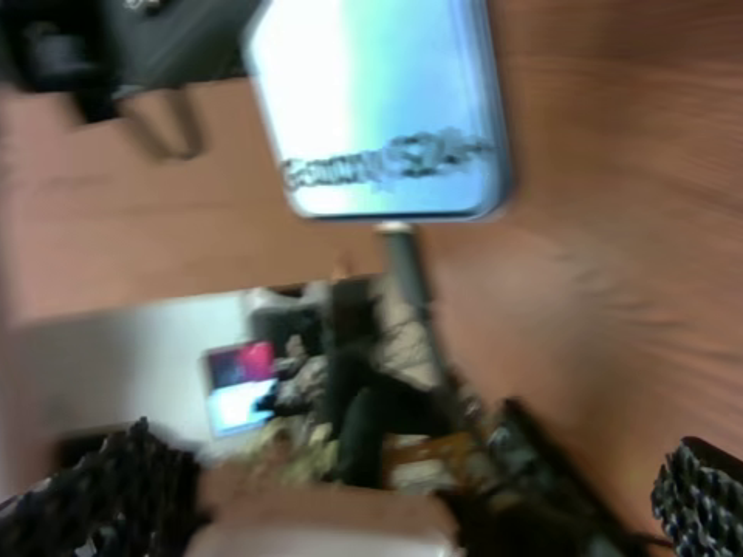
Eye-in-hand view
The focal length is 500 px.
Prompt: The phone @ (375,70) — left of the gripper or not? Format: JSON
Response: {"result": true}

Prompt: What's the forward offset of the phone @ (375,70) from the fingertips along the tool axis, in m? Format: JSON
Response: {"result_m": 0.043}

